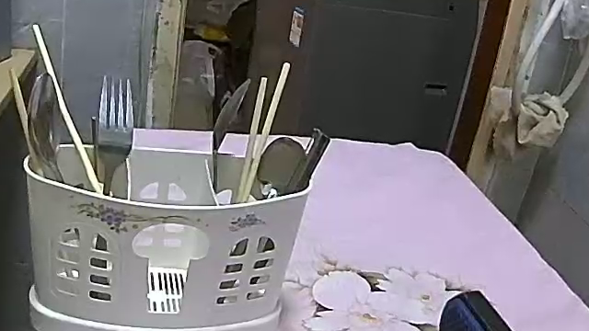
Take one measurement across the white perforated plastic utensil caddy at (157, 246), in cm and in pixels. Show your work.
Actual size: about 17.3 cm
Edge pixels: (32, 243), (291, 250)
Apparent size = sqrt((291 - 32)^2 + (250 - 243)^2) = 259 px
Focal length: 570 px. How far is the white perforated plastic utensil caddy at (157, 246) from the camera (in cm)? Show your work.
Depth = focal length * actual size / apparent size = 570 * 17.3 / 259 = 38.1 cm
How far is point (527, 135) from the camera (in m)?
0.958
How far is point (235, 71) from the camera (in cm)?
204.6
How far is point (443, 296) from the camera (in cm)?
47.1
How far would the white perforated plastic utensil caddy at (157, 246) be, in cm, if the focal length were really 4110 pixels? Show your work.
Depth = focal length * actual size / apparent size = 4110 * 17.3 / 259 = 274.5 cm
